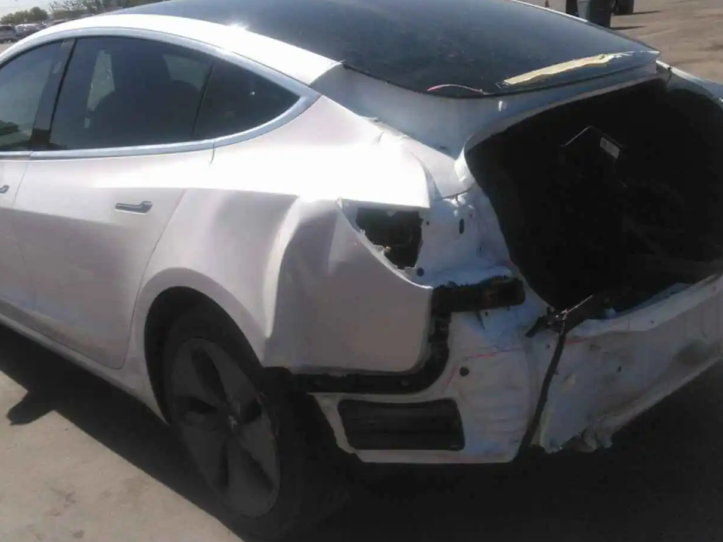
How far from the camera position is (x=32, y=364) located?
4.97 m

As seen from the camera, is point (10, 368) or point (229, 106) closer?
point (229, 106)

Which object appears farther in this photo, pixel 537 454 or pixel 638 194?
pixel 638 194

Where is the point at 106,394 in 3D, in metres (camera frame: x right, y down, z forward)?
(-1.24, 0.60, 4.55)

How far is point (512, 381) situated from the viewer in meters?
2.46

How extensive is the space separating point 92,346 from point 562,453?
72.4 inches

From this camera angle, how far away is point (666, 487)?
3.34 metres

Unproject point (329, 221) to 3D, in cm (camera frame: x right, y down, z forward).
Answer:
(-9, -13, 254)

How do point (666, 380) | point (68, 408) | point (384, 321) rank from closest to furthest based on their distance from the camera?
point (384, 321) → point (666, 380) → point (68, 408)

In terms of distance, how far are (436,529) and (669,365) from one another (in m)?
0.95

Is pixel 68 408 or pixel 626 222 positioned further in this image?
pixel 68 408

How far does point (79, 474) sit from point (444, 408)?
192cm

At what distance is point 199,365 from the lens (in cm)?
311

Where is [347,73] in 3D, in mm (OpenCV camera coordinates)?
(-42, -601, 2857)

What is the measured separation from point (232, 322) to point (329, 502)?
0.65 m

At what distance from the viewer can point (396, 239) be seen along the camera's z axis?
2.44 meters

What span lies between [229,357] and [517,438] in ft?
3.08

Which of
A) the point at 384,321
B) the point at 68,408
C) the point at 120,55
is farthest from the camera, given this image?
the point at 68,408

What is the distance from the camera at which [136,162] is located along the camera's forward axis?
11.0 ft

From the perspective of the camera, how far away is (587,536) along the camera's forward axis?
3.10 meters

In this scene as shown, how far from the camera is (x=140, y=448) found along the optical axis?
397 centimetres

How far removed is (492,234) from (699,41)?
16263 mm

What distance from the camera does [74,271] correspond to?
3.59 metres
